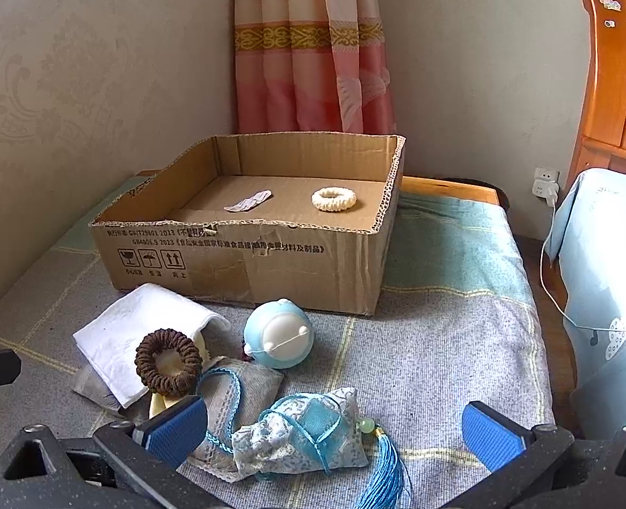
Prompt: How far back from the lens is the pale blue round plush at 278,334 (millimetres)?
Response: 246 millimetres

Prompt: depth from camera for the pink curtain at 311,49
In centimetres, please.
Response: 81.4 centimetres

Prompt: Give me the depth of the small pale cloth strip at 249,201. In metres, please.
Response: 0.450 metres

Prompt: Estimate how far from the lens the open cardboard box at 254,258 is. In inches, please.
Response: 11.5 inches

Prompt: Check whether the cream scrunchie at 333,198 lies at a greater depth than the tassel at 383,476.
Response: yes

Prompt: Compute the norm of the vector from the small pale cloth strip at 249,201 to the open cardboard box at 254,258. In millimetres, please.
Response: 172 millimetres

